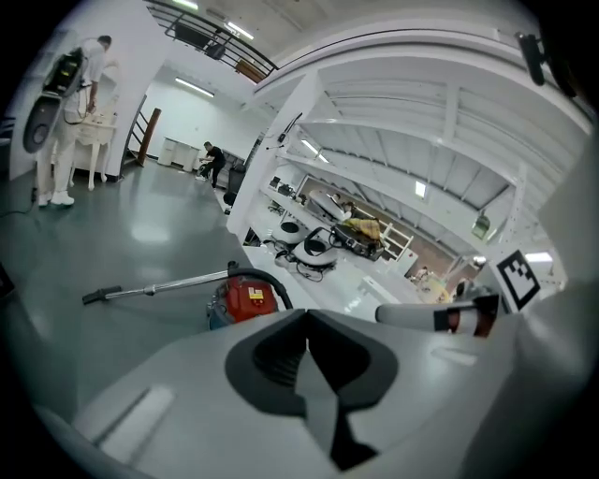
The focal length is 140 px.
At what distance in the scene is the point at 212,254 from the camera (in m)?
1.226

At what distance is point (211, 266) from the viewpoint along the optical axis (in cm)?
109.3

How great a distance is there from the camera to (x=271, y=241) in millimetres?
1288

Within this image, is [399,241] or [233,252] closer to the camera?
[233,252]

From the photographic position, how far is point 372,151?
3.698 ft

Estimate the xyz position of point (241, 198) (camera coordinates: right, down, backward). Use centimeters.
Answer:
(-76.1, -50.1, -163.7)

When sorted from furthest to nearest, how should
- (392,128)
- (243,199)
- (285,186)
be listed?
1. (285,186)
2. (243,199)
3. (392,128)

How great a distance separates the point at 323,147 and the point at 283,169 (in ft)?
15.425

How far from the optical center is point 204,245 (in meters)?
1.257

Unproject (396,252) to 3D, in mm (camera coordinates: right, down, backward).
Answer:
(3520, 498, -4773)

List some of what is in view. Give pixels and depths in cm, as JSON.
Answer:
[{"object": "red cleaner", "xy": [245, 300], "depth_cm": 52.7}]

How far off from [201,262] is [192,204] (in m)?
1.393

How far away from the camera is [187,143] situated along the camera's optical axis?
9.473 feet

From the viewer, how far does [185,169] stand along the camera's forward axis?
10.362 ft

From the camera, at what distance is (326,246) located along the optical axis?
1.167 metres

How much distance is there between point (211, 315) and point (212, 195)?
2.780 meters

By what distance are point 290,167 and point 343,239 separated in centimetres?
614.1

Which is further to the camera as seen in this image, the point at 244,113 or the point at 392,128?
the point at 244,113
